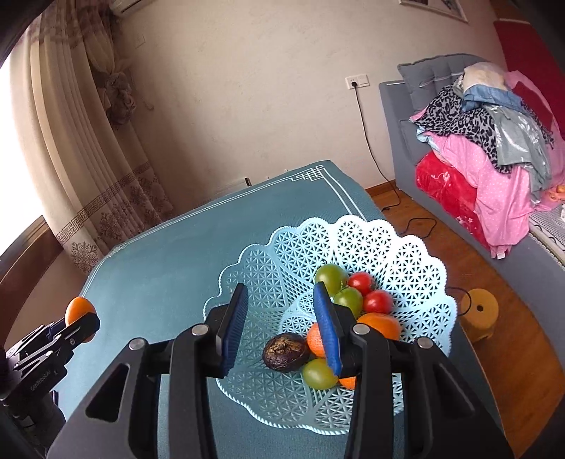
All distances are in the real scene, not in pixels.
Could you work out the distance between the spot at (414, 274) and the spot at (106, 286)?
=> About 61.6 centimetres, straight-line.
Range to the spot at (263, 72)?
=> About 110.0 centimetres from the camera.
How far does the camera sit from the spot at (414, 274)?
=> I'd estimate 17.7 centimetres.
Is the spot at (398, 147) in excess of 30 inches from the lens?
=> Yep.
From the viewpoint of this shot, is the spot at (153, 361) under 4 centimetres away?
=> Nope.
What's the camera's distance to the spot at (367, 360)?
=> Depth: 5.8 centimetres.
